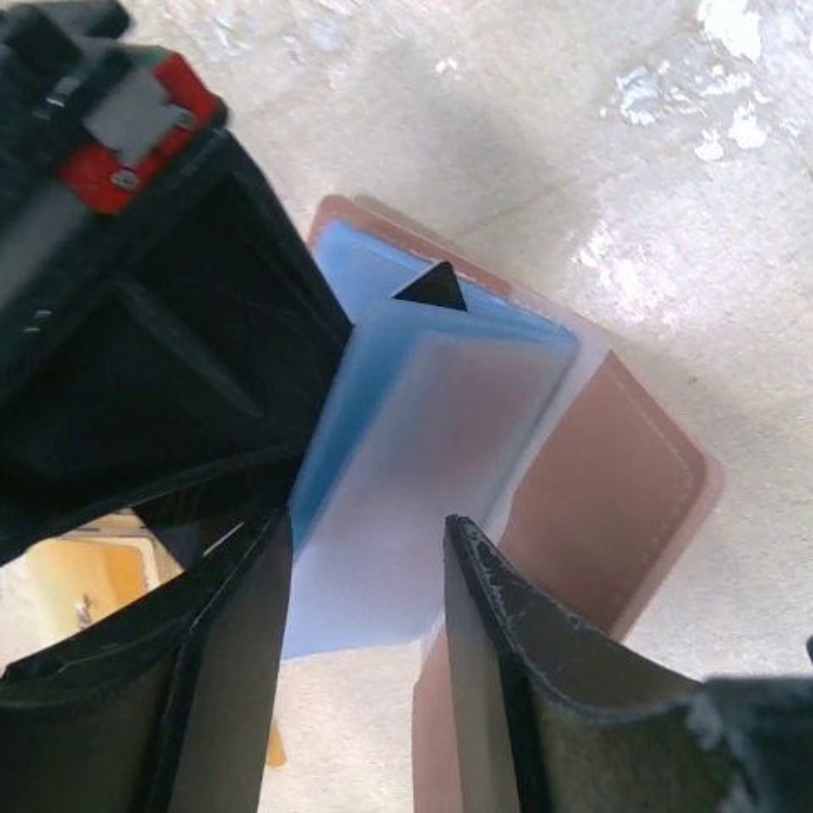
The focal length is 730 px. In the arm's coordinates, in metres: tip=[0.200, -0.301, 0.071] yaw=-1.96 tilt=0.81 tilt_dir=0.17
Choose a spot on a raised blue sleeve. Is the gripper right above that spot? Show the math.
Raised blue sleeve: at (419, 439)
Going straight down, the gripper lands at: (398, 513)
Gap right in the image ≈ 0.005 m
Gap up in the image ≈ 0.017 m
Image right, in the arm's axes = (cos(yaw), sin(yaw)) = (cos(-1.96), sin(-1.96)) = (-0.379, -0.925)
Image up, in the arm's axes = (-sin(yaw), cos(yaw)) = (0.925, -0.379)
Move = gap right · image right + gap up · image up = 0.005 · (-0.379, -0.925) + 0.017 · (0.925, -0.379) = (0.014, -0.011) m
Goal = tip + move = (0.200, -0.301) + (0.014, -0.011) = (0.214, -0.312) m
Distance to move = √(0.014² + (-0.011)²) = 0.018 m
Lined up (within 0.02 m)? 0.018 < 0.02, so yes
